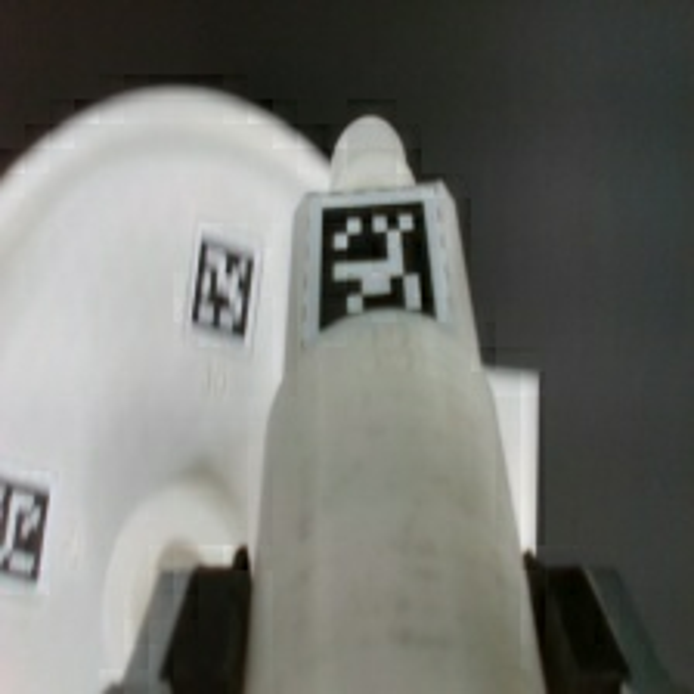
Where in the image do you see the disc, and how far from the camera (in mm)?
(140, 342), 180 mm

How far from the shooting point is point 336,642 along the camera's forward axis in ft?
0.208

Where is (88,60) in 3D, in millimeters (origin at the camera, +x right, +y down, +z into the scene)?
(-100, -60, 186)

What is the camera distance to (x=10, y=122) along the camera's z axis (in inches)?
7.17

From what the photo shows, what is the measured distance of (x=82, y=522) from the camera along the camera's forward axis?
17.7 cm

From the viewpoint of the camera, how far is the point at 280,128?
175 mm

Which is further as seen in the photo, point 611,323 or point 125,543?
point 611,323

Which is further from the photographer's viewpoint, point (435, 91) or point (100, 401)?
point (435, 91)

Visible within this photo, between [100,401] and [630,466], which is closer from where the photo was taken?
[100,401]

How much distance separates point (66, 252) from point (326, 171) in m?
0.096

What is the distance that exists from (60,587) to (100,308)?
0.189 ft

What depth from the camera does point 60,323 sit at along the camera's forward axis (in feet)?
0.581

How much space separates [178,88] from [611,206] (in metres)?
0.181

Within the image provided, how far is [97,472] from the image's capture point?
0.178 metres

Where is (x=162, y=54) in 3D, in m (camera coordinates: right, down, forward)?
(-0.073, -0.062, 0.190)

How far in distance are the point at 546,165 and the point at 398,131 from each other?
6.4 cm

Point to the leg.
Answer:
[388, 435]

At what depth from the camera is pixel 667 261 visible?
0.212m

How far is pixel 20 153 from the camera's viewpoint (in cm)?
18.2
